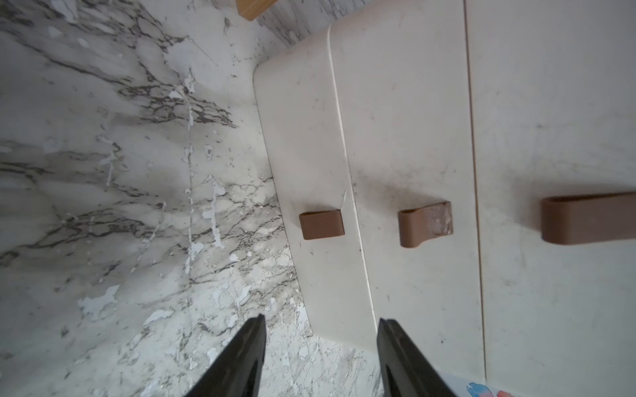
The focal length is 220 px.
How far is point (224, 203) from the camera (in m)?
0.164
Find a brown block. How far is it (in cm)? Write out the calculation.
Location: (321, 225)
Opposite edges: (301, 227), (342, 221)
Apparent size = √((342 − 301)² + (227 − 221)²) = 41 px
Physical size ≈ 3.6 cm
Distance = focal length × physical size / apparent size = 220 × 3.6 / 41 = 19.3 cm
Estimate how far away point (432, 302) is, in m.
0.159
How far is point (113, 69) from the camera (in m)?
0.115
